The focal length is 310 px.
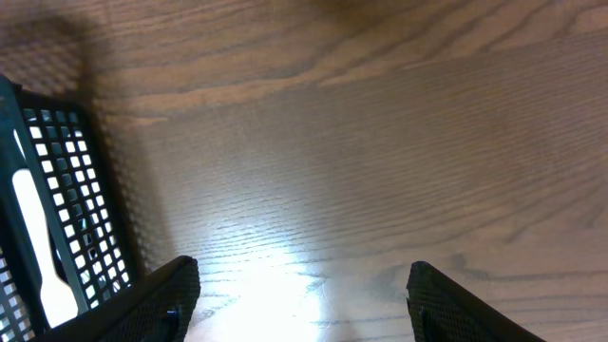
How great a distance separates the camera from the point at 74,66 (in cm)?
27.3

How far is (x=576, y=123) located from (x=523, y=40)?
0.293ft

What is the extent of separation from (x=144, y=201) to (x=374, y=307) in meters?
0.24

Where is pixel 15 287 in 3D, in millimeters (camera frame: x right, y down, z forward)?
(-264, 109, 283)

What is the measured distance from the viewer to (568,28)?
0.862 ft

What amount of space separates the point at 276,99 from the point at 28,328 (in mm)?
316

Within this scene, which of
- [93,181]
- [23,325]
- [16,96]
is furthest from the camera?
[23,325]

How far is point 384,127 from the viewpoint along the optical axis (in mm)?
278

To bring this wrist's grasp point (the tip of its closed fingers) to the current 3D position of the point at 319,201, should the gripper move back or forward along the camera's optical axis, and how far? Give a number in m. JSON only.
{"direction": "forward", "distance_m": 0.194}

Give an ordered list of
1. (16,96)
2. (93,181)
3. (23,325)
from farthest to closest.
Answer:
1. (23,325)
2. (93,181)
3. (16,96)

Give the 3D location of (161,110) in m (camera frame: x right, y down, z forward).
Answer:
(-0.126, -0.053, 0.278)

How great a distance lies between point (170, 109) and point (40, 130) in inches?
3.72

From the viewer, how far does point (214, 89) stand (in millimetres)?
274

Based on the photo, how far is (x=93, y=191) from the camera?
0.26m

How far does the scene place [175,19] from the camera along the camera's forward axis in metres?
0.27

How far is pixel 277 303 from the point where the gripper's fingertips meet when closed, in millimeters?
233

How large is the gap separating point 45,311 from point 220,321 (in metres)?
0.17

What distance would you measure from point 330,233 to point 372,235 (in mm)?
41

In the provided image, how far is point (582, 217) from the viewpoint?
28.7 cm

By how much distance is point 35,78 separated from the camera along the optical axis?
0.901 ft

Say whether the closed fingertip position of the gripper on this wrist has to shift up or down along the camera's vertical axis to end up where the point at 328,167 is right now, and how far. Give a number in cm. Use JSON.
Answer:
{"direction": "up", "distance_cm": 3.7}

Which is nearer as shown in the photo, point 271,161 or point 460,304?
point 460,304

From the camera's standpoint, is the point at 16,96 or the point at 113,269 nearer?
the point at 16,96

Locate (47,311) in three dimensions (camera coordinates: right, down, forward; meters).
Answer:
(-0.245, 0.137, 0.296)

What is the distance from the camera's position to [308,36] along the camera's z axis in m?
0.27

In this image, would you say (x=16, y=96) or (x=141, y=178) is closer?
(x=16, y=96)

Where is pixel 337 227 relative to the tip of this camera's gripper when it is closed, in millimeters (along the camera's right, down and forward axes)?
(35, 20, 197)
